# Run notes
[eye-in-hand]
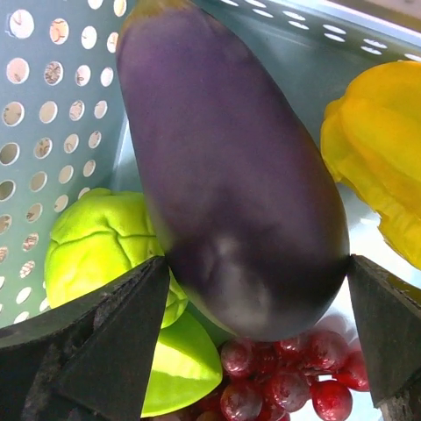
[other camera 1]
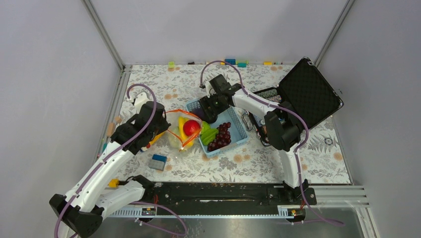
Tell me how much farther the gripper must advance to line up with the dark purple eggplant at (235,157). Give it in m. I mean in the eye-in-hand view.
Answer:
0.009 m
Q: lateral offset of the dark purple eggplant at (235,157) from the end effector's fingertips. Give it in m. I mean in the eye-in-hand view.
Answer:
left: 0.007 m
